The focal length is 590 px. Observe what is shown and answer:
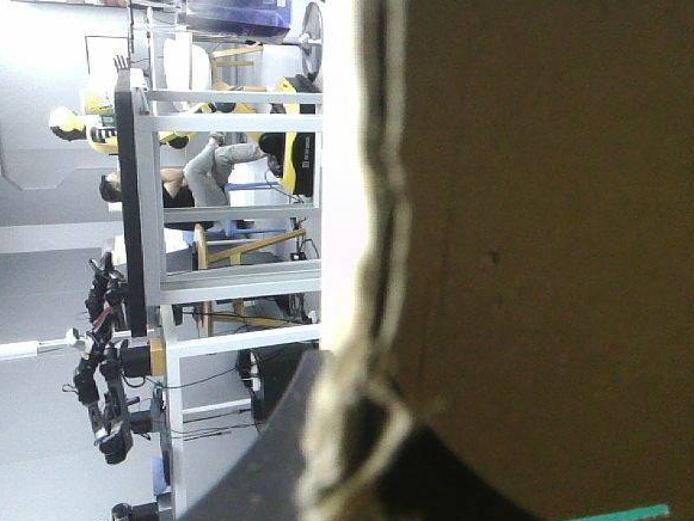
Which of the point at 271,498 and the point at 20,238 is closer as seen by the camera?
the point at 271,498

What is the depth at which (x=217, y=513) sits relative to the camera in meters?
0.067

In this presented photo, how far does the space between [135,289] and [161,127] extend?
0.477 metres

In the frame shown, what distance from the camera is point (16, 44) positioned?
4.495m

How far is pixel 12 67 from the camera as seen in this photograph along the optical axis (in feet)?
14.926

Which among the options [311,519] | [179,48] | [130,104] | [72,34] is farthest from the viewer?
[72,34]

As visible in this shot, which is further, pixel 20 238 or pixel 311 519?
pixel 20 238

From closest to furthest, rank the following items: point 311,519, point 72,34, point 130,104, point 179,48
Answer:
point 311,519, point 130,104, point 179,48, point 72,34

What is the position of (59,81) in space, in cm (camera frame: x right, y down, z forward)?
(-228.8, -142.4, 465.2)

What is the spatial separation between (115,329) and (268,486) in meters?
1.897

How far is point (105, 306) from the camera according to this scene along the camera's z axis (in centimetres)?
227.4

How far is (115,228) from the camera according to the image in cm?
497.1

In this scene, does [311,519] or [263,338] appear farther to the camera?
[263,338]

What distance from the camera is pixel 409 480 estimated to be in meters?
0.073

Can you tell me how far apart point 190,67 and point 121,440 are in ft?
5.950

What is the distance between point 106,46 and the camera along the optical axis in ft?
15.242

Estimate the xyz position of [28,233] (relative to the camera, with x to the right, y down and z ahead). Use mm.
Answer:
(-2615, -223, 4839)

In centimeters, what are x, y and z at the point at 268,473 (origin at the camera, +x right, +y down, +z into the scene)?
(-1.0, 2.7, 7.6)

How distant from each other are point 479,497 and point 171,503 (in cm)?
216.1

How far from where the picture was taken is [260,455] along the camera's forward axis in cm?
8.1

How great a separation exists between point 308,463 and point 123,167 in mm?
1694

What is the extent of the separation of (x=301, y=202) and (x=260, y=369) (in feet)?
4.953

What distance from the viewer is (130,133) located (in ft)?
5.277
